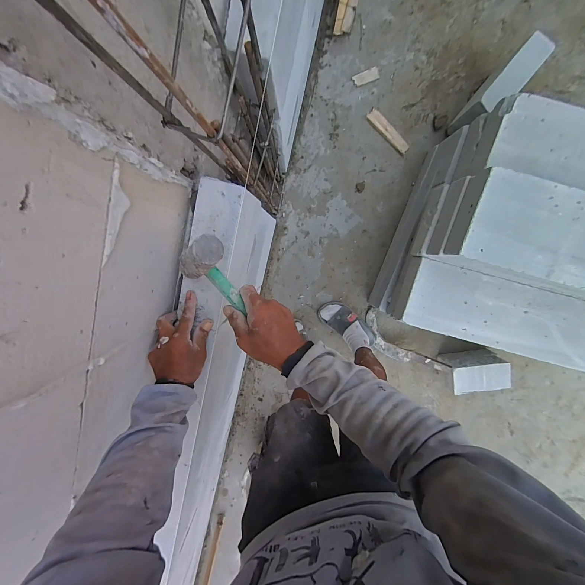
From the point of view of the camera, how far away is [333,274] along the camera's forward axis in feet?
3.560

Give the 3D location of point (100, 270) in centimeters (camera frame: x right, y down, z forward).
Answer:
(-20.5, -2.4, 28.7)

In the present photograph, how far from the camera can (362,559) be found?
22.5 centimetres

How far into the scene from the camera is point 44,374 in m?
0.248

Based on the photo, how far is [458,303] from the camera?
78.9 centimetres

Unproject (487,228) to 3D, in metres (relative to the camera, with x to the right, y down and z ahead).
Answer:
(0.437, -0.144, 0.601)

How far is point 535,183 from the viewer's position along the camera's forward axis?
0.589 m

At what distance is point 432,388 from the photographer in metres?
1.156

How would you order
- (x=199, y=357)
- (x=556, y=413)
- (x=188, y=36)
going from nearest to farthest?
(x=188, y=36) → (x=199, y=357) → (x=556, y=413)

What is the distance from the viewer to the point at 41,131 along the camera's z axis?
19.4 centimetres

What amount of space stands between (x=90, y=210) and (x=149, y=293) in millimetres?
174

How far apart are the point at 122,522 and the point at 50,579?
5.6 centimetres

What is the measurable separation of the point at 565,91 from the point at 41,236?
5.177 feet

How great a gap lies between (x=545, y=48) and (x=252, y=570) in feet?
4.318

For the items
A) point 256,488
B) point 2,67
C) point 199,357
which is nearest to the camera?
point 2,67

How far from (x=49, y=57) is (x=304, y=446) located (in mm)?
714

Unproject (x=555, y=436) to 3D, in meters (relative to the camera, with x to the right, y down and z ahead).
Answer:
(1.140, 0.625, 1.163)

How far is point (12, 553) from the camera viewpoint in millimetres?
265

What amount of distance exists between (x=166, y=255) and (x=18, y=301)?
23.4cm

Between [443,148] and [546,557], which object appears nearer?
[546,557]

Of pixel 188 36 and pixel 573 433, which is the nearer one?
pixel 188 36

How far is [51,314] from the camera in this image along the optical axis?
9.46 inches

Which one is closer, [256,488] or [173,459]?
[173,459]
